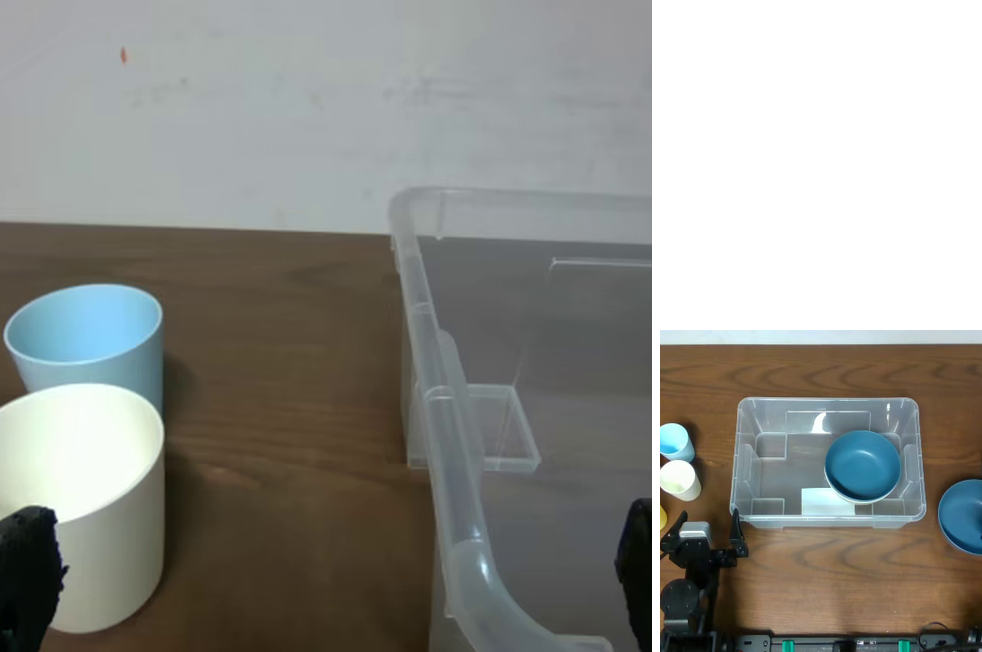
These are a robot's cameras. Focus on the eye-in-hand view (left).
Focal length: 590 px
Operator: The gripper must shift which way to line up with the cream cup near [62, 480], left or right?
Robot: Left, no doubt.
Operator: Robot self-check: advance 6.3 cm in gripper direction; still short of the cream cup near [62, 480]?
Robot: yes
